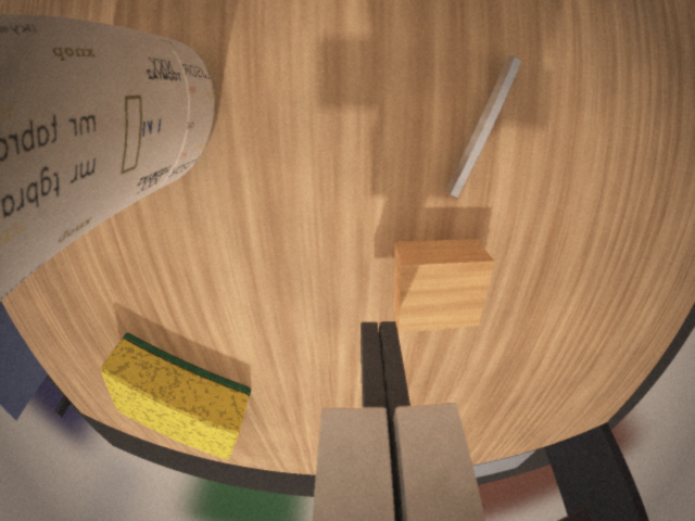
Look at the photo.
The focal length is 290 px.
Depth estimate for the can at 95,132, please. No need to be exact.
4 centimeters
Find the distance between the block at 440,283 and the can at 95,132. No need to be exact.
12 centimeters
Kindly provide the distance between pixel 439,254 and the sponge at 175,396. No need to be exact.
17 centimeters
